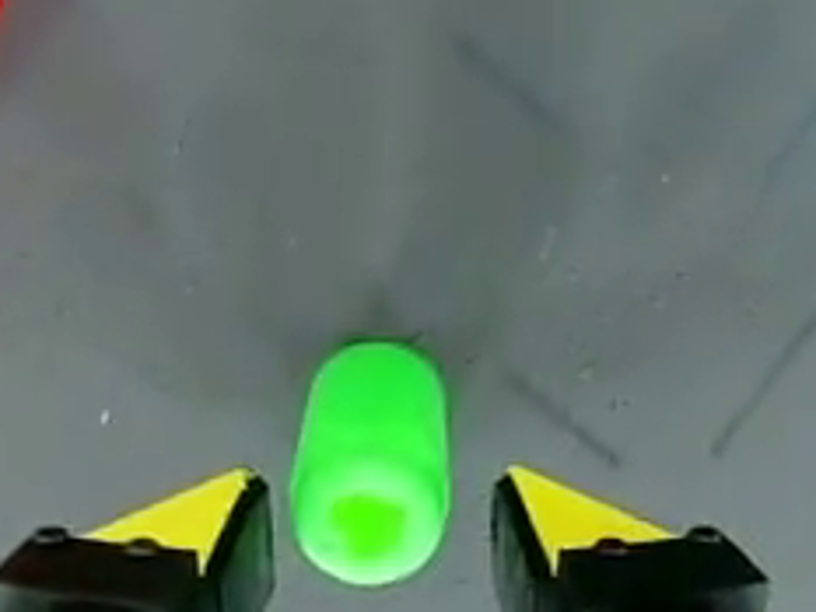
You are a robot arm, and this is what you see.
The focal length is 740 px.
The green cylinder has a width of 2.3 cm.
